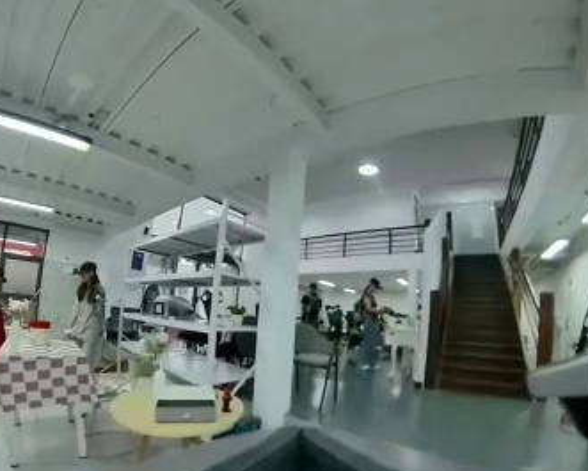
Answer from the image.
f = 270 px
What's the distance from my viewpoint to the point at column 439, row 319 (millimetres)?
~3066 mm

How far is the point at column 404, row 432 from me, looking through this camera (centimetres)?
~168.2 cm

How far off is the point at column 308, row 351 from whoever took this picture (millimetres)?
~2265 mm

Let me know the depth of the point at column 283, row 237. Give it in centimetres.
~226.1 cm

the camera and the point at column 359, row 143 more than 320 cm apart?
Nope

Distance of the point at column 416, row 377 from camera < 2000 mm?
Nope

